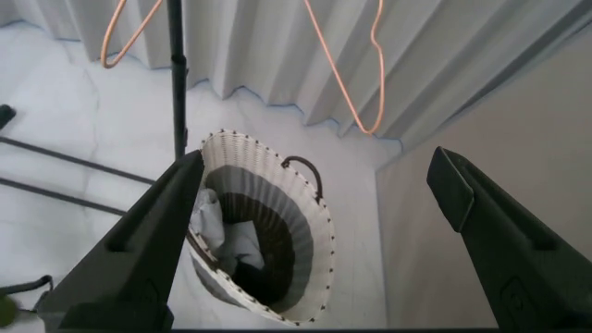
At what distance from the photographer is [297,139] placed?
56.85 inches

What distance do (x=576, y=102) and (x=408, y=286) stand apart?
769 millimetres

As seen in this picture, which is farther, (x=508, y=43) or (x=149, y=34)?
(x=149, y=34)

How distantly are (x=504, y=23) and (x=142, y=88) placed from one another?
1.437m

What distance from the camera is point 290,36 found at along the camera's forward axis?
1.141 m

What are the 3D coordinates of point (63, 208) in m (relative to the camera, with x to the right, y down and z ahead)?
(-0.786, 0.142, 1.012)

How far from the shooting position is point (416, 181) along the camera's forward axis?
1244 mm

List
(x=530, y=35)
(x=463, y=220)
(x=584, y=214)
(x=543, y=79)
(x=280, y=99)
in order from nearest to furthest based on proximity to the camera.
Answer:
1. (x=463, y=220)
2. (x=584, y=214)
3. (x=543, y=79)
4. (x=530, y=35)
5. (x=280, y=99)

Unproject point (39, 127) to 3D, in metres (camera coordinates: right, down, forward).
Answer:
(-0.959, -0.152, 1.117)

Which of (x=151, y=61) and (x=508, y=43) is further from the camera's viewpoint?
(x=151, y=61)

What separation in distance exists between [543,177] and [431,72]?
0.578 meters

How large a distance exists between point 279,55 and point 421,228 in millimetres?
886

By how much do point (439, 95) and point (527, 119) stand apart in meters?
0.443

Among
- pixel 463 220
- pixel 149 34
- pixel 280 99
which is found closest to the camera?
pixel 463 220

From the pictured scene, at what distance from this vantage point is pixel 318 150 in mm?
1452

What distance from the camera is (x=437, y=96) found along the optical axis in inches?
50.74

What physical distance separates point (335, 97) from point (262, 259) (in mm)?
771

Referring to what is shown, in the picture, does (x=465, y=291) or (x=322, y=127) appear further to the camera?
(x=322, y=127)

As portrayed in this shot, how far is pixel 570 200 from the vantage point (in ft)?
2.338

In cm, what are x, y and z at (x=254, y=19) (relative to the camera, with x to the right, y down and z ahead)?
(-14.2, -55.3, 111.4)

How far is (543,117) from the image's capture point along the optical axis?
83.6 centimetres

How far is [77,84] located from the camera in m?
1.243

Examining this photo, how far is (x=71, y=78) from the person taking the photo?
1.250 m
